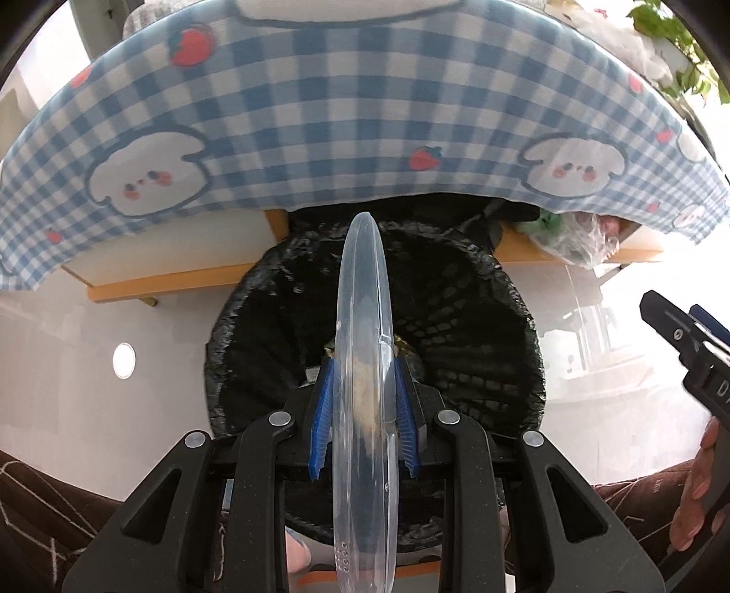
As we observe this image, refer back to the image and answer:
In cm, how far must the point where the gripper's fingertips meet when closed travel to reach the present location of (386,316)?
3.3

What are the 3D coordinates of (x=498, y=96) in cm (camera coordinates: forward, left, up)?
(11.6, -7.9, 11.7)

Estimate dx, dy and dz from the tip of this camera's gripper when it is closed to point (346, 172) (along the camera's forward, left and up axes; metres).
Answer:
(0.045, 0.010, 0.120)

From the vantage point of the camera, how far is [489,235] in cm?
32.8

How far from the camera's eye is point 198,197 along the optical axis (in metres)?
0.17

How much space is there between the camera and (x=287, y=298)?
255 mm

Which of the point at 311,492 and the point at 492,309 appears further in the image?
the point at 492,309

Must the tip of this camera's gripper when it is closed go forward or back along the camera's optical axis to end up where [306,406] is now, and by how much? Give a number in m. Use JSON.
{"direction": "back", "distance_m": 0.046}

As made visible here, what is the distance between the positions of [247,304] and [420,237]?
161 millimetres

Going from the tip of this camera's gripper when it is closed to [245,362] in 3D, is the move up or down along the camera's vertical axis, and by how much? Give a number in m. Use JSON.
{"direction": "down", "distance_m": 0.022}

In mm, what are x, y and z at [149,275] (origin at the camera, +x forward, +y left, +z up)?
(325, 312, 35)

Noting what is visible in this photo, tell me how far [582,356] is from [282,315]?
0.61m

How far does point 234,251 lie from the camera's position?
30.8 cm

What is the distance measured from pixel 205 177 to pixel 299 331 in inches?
7.93

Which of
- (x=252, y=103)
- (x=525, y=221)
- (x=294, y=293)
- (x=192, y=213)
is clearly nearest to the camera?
(x=252, y=103)

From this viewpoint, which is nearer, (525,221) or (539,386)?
(539,386)

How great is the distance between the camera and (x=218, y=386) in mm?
192

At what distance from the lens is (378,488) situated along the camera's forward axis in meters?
0.10

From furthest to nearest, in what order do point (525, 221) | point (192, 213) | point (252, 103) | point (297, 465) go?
1. point (525, 221)
2. point (192, 213)
3. point (252, 103)
4. point (297, 465)

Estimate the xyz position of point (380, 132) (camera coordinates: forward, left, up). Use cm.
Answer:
(14.6, -1.1, 9.9)

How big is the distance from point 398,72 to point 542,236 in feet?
1.06

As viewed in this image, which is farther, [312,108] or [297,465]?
[312,108]

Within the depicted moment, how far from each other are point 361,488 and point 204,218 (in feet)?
0.88

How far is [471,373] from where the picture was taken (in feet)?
0.95

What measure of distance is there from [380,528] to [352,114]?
20.5 cm

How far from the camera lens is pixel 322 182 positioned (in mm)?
183

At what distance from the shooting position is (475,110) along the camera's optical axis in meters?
0.13
